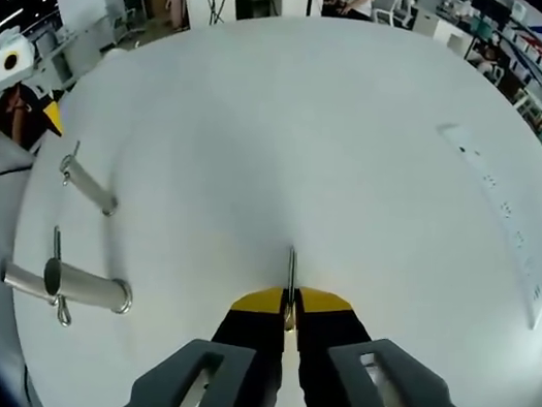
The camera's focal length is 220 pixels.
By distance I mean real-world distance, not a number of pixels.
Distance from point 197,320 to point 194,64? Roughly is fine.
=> approximately 32 centimetres
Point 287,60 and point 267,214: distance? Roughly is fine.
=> approximately 23 centimetres
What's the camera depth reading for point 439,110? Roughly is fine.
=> approximately 22 centimetres
